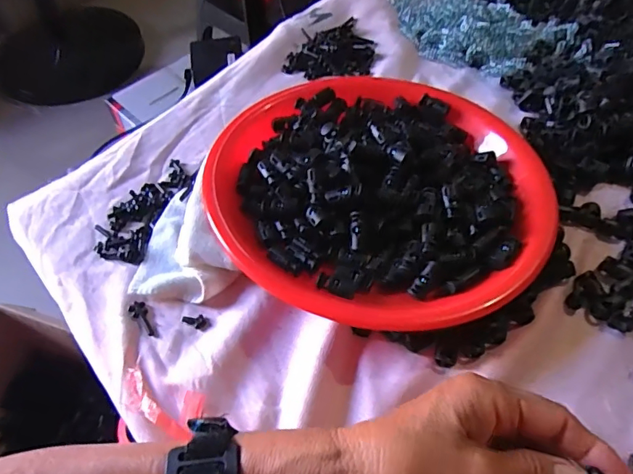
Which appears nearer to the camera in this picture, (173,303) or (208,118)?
(173,303)

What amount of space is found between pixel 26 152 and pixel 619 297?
139.1cm

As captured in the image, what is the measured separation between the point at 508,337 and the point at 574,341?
1.70 inches

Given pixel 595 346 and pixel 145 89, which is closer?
pixel 595 346

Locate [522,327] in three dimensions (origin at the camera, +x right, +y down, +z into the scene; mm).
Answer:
(141, 62, 339)

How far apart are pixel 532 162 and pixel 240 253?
9.56 inches

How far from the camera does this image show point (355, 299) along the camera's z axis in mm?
331

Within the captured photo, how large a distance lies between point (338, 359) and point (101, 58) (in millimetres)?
1278

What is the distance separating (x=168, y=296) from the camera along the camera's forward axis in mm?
348

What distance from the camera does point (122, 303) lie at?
0.340 meters

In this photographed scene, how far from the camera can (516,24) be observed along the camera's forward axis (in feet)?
1.733

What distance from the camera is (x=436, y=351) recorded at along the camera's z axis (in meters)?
0.325

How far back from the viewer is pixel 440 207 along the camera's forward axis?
35.7 centimetres

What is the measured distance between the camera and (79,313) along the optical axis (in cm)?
34.5

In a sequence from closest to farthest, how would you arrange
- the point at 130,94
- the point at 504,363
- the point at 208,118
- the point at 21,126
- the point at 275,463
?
1. the point at 275,463
2. the point at 504,363
3. the point at 208,118
4. the point at 130,94
5. the point at 21,126

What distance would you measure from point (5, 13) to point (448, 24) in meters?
1.243

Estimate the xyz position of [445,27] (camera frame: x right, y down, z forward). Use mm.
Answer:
(131, -214, 515)

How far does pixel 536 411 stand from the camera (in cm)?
24.9

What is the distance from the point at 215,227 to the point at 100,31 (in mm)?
1182

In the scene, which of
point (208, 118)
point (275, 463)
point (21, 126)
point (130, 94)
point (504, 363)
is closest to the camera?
point (275, 463)

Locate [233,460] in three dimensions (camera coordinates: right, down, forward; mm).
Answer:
(-40, 109, 227)

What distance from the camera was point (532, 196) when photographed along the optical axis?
379 millimetres
